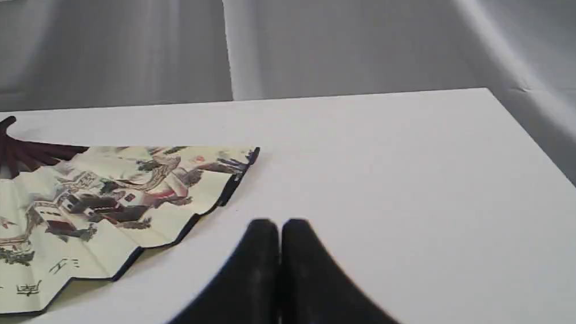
Q1. Find the depth of the cream paper folding fan near (78, 210). [centimetres]
A1. about 44.9 cm

Q2. Say the depth of the spot at (257, 180). [centimetres]
A2. about 50.7 cm

Q3. Measure how far the cream paper folding fan near (78, 210) and the spot at (143, 250) are from each other. [centimetres]
A3. about 8.5 cm

Q4. Give me the depth of the spot at (403, 276). [centimetres]
A4. about 38.8 cm

Q5. Tell me if the spot at (143, 250) is beyond 20 cm from the camera.
A5. yes

Q6. Find the real distance, not the image one, between the spot at (176, 234) and the spot at (401, 241). [centimetres]
A6. about 18.4 cm

Q7. how far away is the spot at (176, 234) from the camera in this shot
[centimetres]
A7. about 42.3 cm

Q8. How distant is the spot at (257, 180) from the spot at (78, 297), in centimetres?
A8. about 19.7 cm

